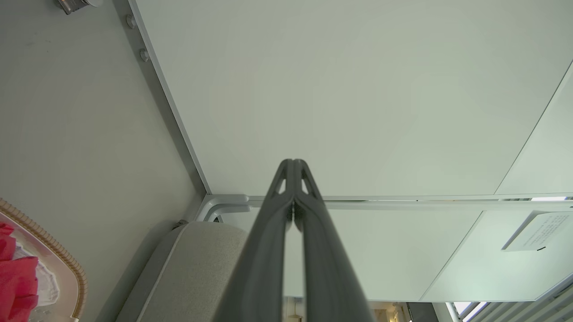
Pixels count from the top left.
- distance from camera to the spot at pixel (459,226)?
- 87.7cm
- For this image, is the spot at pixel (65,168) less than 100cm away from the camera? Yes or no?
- yes
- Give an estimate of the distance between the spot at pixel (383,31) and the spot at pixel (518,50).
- 35.3cm
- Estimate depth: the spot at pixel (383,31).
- 54.5cm
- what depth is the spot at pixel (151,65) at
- 75.6cm
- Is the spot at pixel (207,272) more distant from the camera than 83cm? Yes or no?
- no
